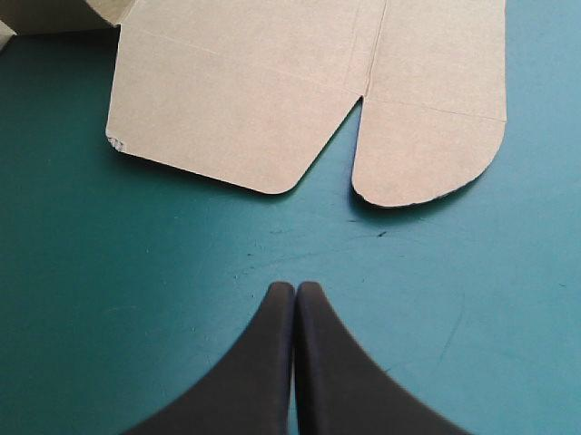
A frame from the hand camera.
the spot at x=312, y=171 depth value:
29.3 cm
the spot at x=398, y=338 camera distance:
24.0 cm
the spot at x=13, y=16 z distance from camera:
33.0 cm
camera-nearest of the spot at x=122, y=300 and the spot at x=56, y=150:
the spot at x=122, y=300
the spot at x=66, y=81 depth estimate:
33.0 cm
